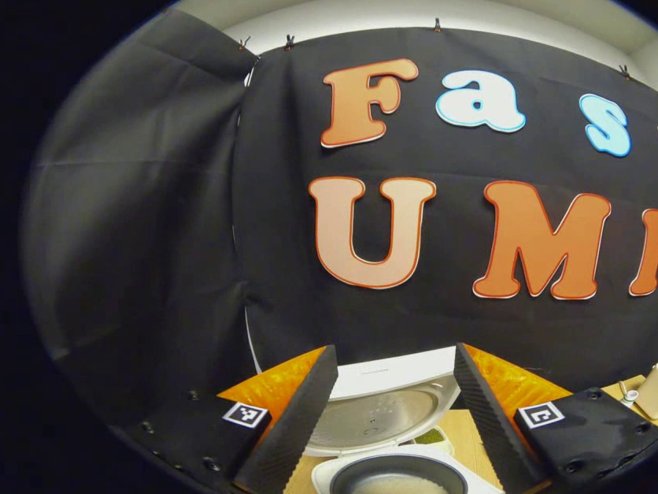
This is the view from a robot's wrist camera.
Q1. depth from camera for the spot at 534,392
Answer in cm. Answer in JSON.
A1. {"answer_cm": 6.1}

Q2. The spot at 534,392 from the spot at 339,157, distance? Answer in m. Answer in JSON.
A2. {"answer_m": 0.647}

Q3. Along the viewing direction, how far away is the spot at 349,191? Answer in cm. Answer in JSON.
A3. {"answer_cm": 60.8}

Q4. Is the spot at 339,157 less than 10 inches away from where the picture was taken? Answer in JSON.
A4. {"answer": false}

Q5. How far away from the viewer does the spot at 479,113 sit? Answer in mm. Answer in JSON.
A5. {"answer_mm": 450}

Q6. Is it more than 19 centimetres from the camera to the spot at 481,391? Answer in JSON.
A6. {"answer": false}

